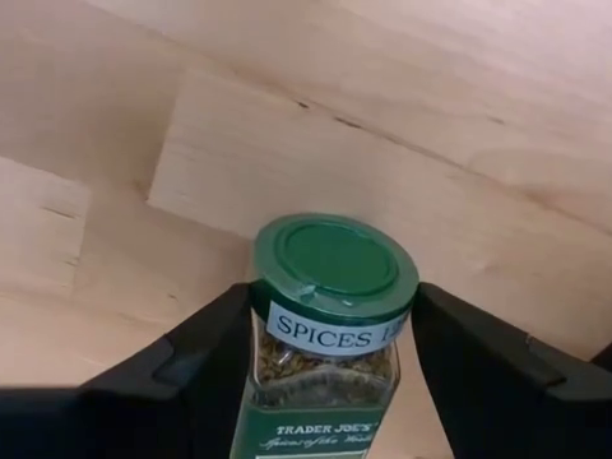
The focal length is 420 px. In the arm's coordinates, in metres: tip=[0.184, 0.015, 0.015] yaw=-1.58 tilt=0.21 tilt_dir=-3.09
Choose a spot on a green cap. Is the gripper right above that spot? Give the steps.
Green cap: at (335, 262)
Where the gripper would land: (340, 300)
Offset right in the picture ~ -0.001 m
Offset up in the picture ~ 0.010 m
Picture right, in the arm's axes = (cos(yaw), sin(yaw)) = (cos(-1.58), sin(-1.58)) = (-0.009, -1.000)
Picture up, in the arm's axes = (-sin(yaw), cos(yaw)) = (1.000, -0.009)
Move = offset right * picture right + offset up * picture up = -0.001 * (-0.009, -1.000) + 0.010 * (1.000, -0.009) = (0.010, 0.001) m
Target = tip + move = (0.184, 0.015) + (0.010, 0.001) = (0.194, 0.016) m
Length of the move = sqrt(0.010**2 + 0.001**2) = 0.010 m
Lined up (within 0.02 m)? 0.010 < 0.02, so yes
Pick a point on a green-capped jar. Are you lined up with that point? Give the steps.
Green-capped jar: at (332, 319)
Where the gripper would land: (340, 300)
Offset right in the picture ~ -0.003 m
Offset up in the picture ~ 0.008 m (measured parallel to the ground, though from here the point appears below the landing spot)
Picture right, in the arm's axes = (cos(yaw), sin(yaw)) = (cos(-1.58), sin(-1.58)) = (-0.009, -1.000)
Picture up, in the arm's axes = (-sin(yaw), cos(yaw)) = (1.000, -0.009)
Move = offset right * picture right + offset up * picture up = -0.003 * (-0.009, -1.000) + 0.008 * (1.000, -0.009) = (0.008, 0.003) m
Target = tip + move = (0.184, 0.015) + (0.008, 0.003) = (0.192, 0.018) m
Length of the move = sqrt(0.008**2 + 0.003**2) = 0.009 m
Lined up (within 0.02 m)? 0.009 < 0.02, so yes
